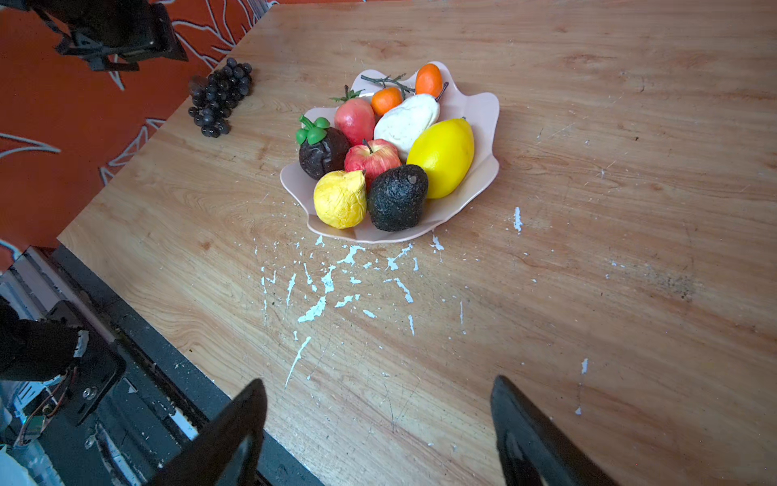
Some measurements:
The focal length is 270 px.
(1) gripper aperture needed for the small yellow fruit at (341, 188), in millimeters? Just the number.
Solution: 50
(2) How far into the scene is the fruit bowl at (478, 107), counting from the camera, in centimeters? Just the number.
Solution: 31.0
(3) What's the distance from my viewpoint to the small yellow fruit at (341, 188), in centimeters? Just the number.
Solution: 26.0
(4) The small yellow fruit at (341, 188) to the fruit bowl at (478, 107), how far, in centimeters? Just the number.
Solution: 18.4
